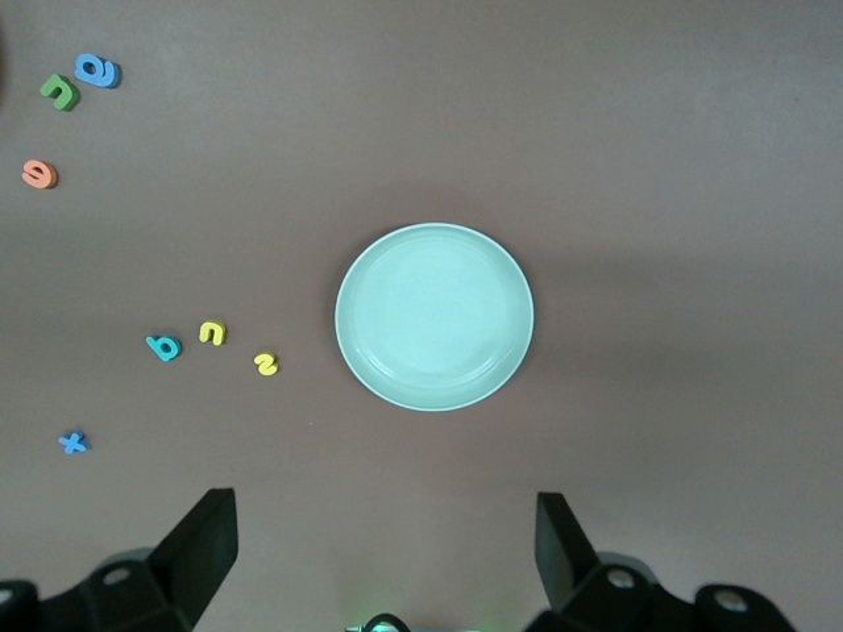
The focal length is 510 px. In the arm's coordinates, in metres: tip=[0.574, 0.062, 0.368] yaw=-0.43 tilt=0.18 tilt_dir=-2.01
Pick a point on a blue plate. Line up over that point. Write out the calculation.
Blue plate: pixel (435, 302)
Where the gripper would land: (410, 272)
Offset right in the picture ≈ 0.025 m
Offset up in the picture ≈ -0.033 m
Picture right, in the arm's axes = (cos(yaw), sin(yaw)) = (cos(-0.43), sin(-0.43)) = (0.909, -0.417)
Picture up, in the arm's axes = (-sin(yaw), cos(yaw)) = (0.417, 0.909)
Move = offset right · picture right + offset up · picture up = 0.025 · (0.909, -0.417) + (-0.033) · (0.417, 0.909) = (0.009, -0.040) m
Goal = tip + move = (0.574, 0.062) + (0.009, -0.040) = (0.583, 0.022) m
Distance to move = √(0.009² + (-0.040)²) = 0.041 m
Already lined up (within 0.02 m)? 0.041 ≥ 0.02, so no
